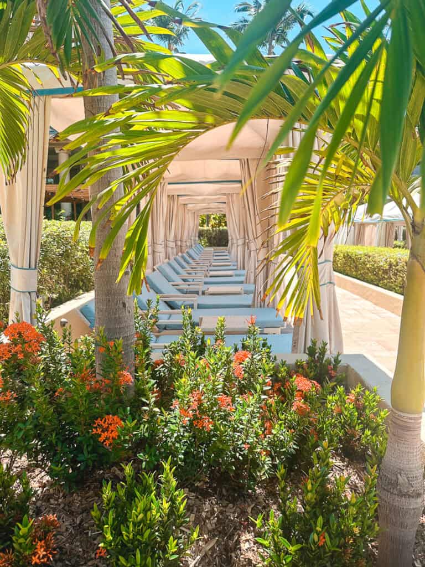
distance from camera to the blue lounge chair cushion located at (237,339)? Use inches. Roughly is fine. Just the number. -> 182
